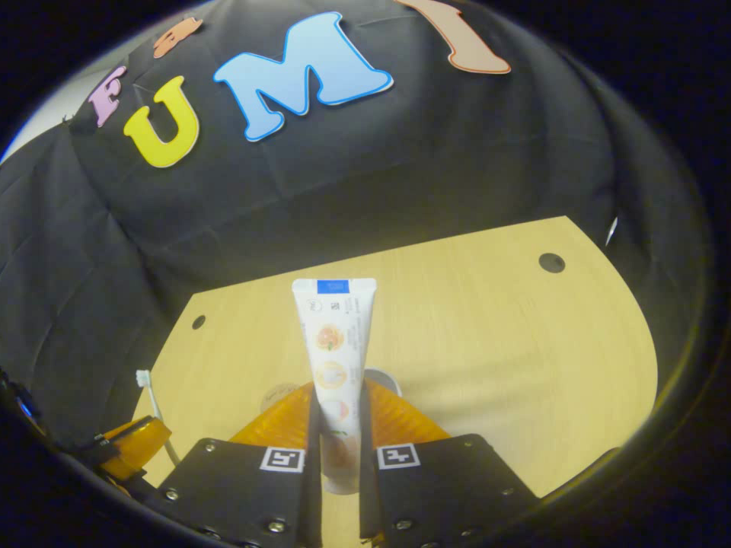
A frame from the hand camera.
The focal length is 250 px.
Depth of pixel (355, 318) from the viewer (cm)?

11.0 centimeters.

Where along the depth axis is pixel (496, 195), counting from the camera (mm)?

459 millimeters.

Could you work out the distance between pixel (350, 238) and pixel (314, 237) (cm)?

8.9 centimeters.

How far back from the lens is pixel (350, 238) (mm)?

564 millimeters.

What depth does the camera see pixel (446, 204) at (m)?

0.485 meters.

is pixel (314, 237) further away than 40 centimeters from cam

Yes.

